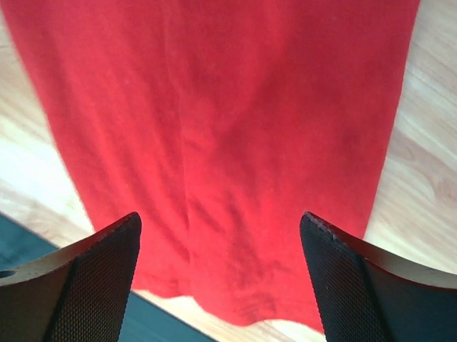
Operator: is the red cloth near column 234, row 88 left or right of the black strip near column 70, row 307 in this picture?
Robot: right
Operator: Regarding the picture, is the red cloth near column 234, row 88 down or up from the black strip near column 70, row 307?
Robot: up
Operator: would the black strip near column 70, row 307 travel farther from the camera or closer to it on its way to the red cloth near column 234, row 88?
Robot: farther
